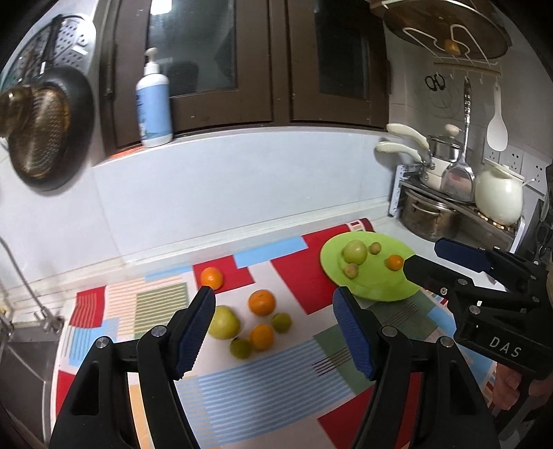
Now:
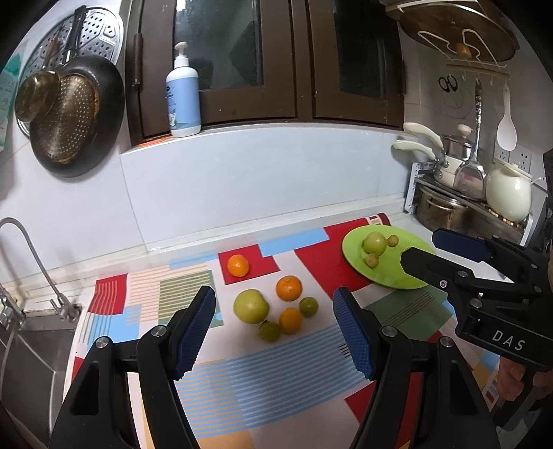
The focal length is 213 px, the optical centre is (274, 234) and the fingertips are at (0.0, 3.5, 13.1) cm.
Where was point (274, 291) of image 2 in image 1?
[246, 306]
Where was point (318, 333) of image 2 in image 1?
[293, 350]
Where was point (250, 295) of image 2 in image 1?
[220, 311]
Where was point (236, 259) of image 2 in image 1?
[209, 272]
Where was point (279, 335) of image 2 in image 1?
[250, 352]
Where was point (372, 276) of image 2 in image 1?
[351, 288]
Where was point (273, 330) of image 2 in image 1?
[244, 347]
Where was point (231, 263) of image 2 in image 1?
[204, 275]
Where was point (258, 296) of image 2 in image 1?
[228, 312]
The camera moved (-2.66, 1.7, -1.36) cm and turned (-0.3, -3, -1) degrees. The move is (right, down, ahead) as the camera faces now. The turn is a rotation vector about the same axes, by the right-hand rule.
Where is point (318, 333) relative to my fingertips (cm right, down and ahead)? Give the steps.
In image 1: (293, 350)
Lens distortion: too large to triangulate
Estimated depth ≈ 26.9 cm
Right of the camera ≈ 6.1 cm
Down from the camera ≈ 13.8 cm
From the fingertips = (right, down, depth) - fingertips = (6.1, 13.8, 26.9) - (0.0, 3.5, 13.1) = (6.1, 10.3, 13.8) cm
Between the fingers? no
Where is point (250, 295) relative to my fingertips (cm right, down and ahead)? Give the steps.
In image 1: (220, 311)
Lens distortion: too large to triangulate
Estimated depth ≈ 28.2 cm
Right of the camera ≈ -3.3 cm
Down from the camera ≈ 8.3 cm
From the fingertips = (right, down, depth) - fingertips = (-3.3, 8.3, 28.2) - (0.0, 3.5, 13.1) = (-3.3, 4.8, 15.1) cm
Between the fingers? no
